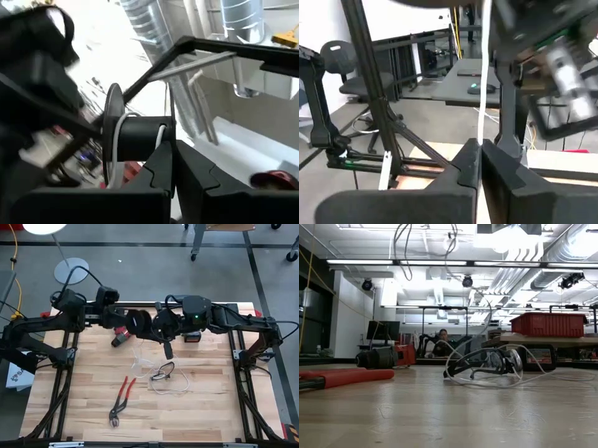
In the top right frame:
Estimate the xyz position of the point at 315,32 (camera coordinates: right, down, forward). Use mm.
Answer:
(-1551, -936, 2433)

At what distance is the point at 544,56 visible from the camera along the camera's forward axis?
0.12m

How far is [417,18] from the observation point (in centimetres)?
270.8

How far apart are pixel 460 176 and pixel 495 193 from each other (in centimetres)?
1.9

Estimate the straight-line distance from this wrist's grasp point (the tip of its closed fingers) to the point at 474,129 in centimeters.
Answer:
213.6

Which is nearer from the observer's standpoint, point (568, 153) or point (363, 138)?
point (568, 153)

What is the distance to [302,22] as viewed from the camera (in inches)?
91.08

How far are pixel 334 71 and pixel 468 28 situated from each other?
215.7 centimetres

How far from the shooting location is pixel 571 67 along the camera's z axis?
0.11m

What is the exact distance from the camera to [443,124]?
7.728 feet

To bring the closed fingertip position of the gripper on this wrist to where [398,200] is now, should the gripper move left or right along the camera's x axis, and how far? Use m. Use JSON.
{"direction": "left", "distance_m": 0.026}

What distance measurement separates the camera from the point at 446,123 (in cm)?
237.7

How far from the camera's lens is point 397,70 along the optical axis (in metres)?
2.83

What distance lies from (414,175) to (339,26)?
2656mm

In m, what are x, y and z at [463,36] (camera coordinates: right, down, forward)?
(0.271, -1.314, 3.479)

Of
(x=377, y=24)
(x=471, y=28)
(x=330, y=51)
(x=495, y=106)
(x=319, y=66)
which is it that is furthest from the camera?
(x=471, y=28)

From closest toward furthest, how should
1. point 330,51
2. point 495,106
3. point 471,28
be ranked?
point 495,106, point 330,51, point 471,28

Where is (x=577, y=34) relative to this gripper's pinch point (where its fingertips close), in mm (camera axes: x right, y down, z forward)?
(57, -64, 4)

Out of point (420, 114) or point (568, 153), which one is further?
point (420, 114)

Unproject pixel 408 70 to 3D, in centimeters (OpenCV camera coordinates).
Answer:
(-59.6, -63.1, 306.1)

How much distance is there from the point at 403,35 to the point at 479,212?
256.7cm

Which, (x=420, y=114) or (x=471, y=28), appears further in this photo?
(x=471, y=28)

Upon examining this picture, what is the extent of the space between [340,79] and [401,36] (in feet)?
3.47

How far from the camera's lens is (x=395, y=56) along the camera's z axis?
2744mm

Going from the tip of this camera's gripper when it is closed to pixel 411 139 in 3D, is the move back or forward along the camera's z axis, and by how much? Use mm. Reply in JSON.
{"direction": "forward", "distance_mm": 512}

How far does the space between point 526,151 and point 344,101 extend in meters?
2.92

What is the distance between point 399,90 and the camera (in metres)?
3.02
